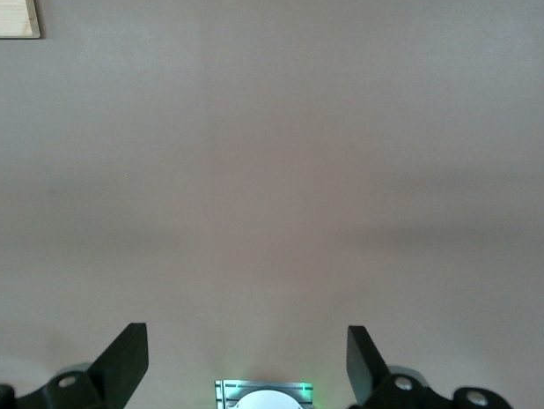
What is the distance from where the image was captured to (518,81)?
47.7cm

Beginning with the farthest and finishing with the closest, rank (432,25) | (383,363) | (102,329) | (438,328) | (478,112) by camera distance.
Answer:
(102,329), (438,328), (478,112), (432,25), (383,363)

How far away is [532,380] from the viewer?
0.626m

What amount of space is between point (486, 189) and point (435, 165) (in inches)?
3.63

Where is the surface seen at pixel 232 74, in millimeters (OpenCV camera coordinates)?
(-57, -189, 496)

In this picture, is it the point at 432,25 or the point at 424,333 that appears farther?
the point at 424,333

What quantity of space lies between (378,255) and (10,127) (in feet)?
2.062

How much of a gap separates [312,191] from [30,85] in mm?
461

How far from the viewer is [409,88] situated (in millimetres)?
489

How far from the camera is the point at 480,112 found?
1.616 feet

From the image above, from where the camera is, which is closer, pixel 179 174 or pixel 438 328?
pixel 179 174

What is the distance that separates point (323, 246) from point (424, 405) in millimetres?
474

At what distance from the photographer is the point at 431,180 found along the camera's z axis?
0.526 m

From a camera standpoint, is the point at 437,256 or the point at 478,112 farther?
the point at 437,256

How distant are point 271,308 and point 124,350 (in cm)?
50.6

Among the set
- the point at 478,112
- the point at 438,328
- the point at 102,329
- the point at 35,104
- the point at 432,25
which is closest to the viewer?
the point at 432,25

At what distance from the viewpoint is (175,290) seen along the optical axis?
611 millimetres

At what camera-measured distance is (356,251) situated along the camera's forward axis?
1.867 feet

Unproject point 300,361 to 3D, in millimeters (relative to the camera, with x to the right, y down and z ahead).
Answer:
(55, 300, 644)

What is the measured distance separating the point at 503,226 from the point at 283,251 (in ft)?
1.175

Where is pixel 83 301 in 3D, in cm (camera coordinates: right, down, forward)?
(-35.2, 18.0, 62.9)

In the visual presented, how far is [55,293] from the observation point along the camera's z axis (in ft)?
2.058

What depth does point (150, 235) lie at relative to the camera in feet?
1.906
